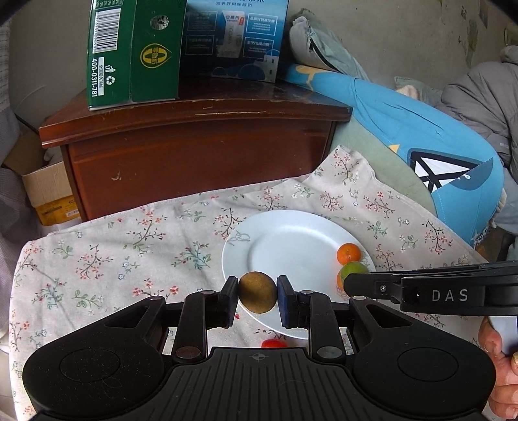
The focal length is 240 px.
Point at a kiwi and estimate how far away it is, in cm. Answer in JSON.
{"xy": [256, 288], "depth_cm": 13.8}
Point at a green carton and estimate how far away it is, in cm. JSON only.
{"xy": [135, 37], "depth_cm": 17.8}
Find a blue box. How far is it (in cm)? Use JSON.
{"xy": [234, 40], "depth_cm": 41.6}
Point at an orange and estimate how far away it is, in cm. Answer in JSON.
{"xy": [349, 252], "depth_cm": 29.9}
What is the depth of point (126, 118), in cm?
23.2
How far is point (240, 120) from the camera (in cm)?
32.1
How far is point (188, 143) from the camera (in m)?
0.31
